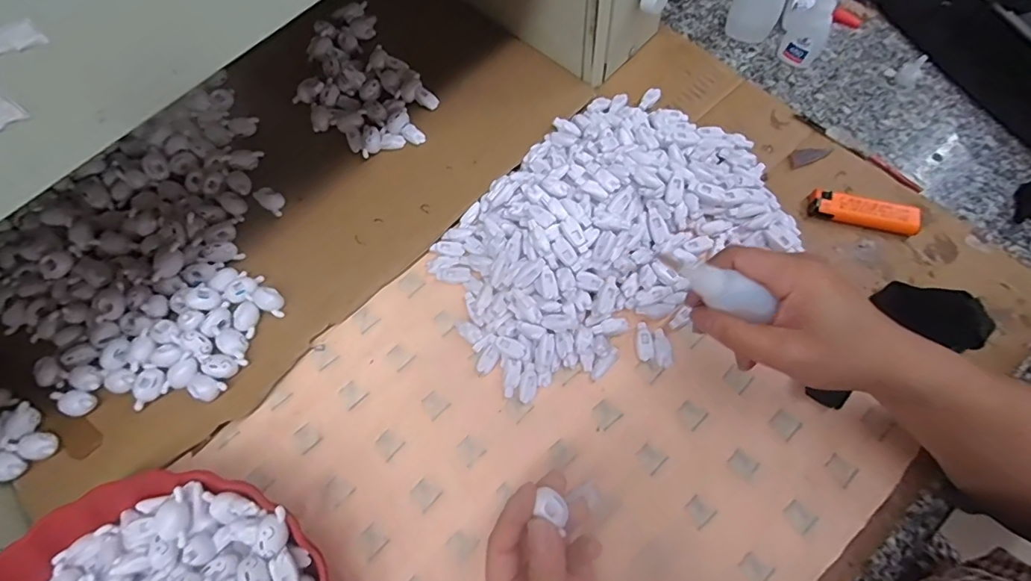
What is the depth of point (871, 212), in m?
0.39
